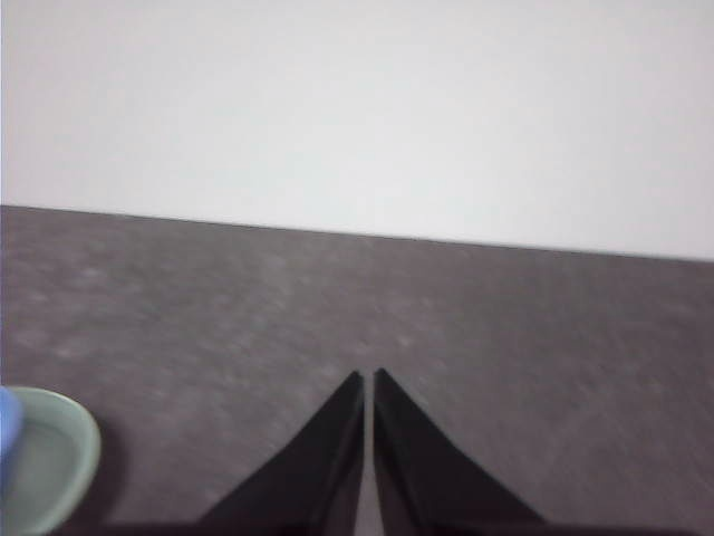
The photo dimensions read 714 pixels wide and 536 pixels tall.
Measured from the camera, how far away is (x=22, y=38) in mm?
703

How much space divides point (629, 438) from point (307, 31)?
0.578 meters

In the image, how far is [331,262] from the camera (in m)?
0.678

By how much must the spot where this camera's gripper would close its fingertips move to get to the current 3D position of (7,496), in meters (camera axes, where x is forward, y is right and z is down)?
(0.189, -0.225, 0.114)

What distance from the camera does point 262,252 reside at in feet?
2.305

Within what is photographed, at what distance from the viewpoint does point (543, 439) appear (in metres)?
0.397

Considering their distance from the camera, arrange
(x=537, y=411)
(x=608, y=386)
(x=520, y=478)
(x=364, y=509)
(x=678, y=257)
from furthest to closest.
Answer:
(x=678, y=257), (x=608, y=386), (x=537, y=411), (x=520, y=478), (x=364, y=509)

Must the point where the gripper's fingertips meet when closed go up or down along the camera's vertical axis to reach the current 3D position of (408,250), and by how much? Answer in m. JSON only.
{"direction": "up", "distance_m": 0.052}

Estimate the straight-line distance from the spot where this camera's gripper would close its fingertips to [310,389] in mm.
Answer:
335

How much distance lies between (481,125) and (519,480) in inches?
18.18

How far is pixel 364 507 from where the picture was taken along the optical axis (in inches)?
13.22

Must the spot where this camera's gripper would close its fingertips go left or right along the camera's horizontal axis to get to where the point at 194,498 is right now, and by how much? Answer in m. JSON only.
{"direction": "left", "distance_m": 0.116}

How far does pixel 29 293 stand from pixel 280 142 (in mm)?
364

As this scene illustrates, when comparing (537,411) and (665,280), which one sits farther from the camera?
(665,280)

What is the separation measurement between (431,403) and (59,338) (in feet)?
1.224

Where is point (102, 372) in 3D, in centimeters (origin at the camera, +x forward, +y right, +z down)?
(46.0, -24.0, 9.6)

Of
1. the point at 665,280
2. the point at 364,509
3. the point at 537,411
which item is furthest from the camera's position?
the point at 665,280

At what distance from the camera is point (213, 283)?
24.44 inches

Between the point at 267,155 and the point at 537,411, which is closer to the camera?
the point at 537,411

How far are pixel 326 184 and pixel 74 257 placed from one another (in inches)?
13.90

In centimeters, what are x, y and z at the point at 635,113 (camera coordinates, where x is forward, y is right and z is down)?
(63.8, 34.0, -19.3)

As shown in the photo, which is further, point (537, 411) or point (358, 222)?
point (358, 222)

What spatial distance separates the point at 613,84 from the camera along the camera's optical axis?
627 millimetres

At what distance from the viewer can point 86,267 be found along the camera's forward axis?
650 millimetres

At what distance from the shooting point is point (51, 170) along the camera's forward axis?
790 millimetres

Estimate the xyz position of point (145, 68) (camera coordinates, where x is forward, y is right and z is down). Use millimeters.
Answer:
(699, -304, -273)

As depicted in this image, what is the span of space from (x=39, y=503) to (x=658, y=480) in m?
0.422
